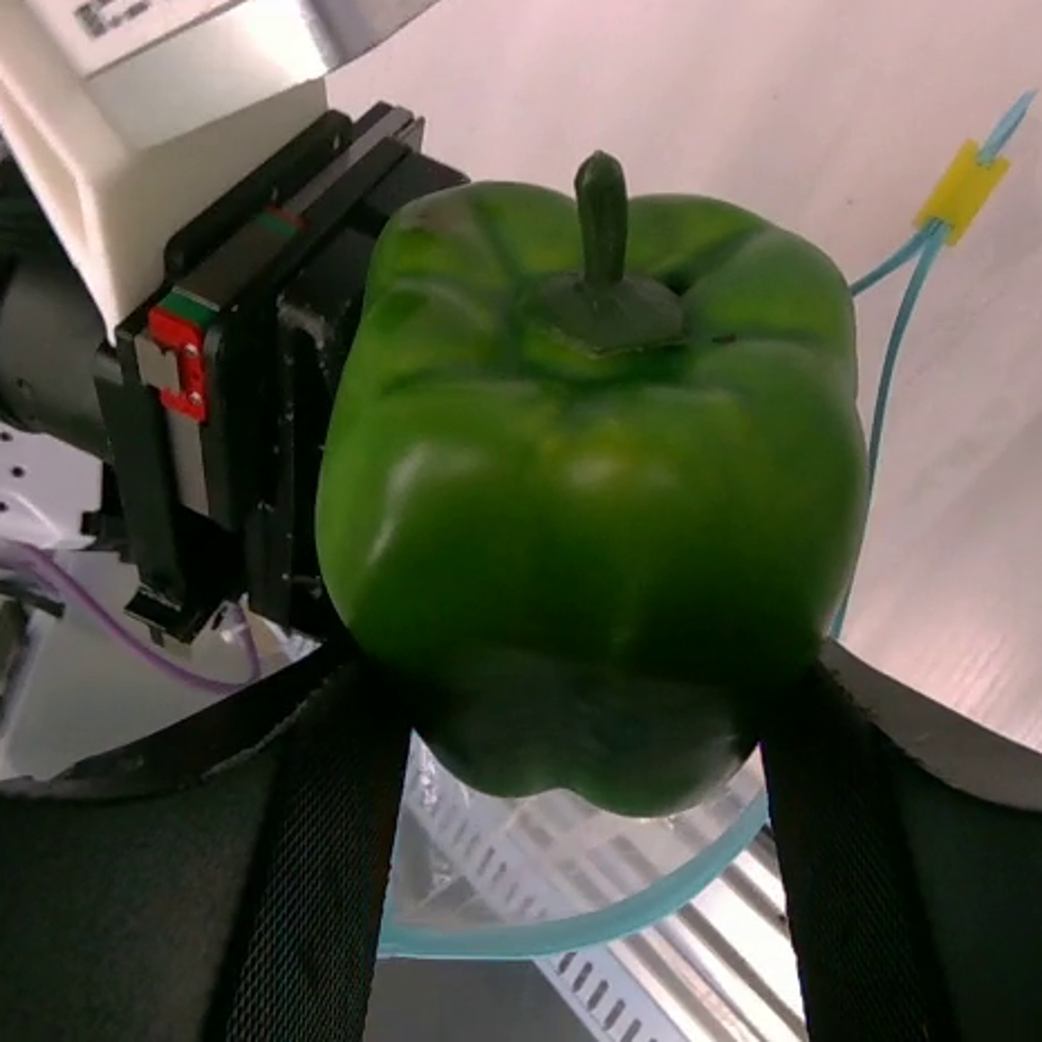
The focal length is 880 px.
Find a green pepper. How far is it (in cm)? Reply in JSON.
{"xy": [594, 476], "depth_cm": 10.1}
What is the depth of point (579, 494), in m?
0.10
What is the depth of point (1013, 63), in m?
0.34
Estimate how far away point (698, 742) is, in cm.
12.7
